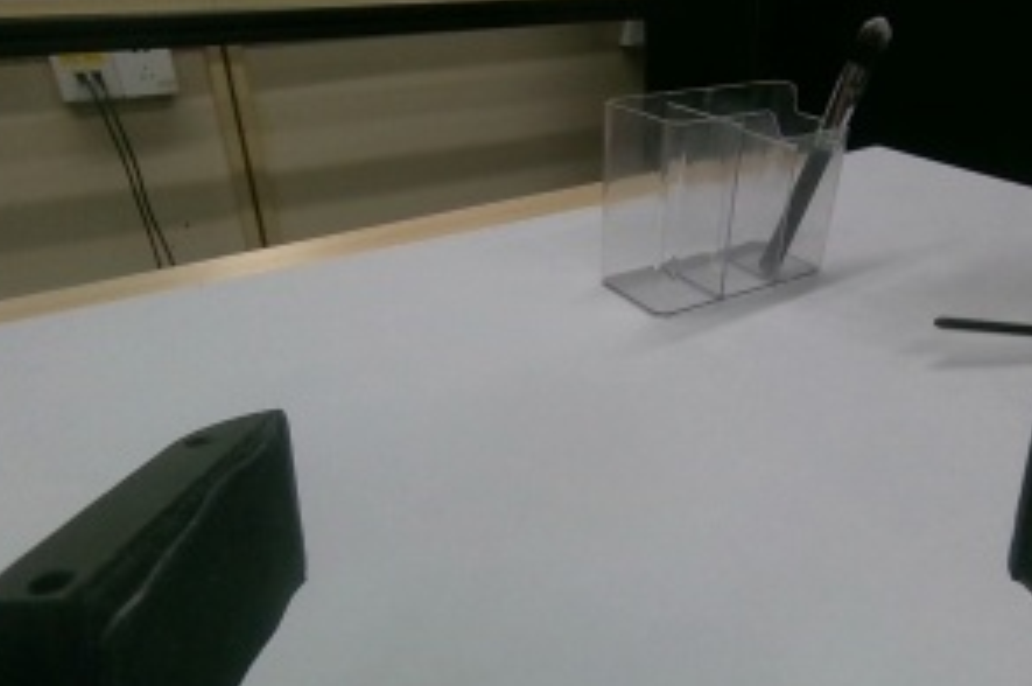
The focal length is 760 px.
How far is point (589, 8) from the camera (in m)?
1.31
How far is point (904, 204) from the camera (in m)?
0.56
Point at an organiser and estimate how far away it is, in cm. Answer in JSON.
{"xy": [722, 162], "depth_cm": 37.0}
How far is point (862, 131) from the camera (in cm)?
124.7
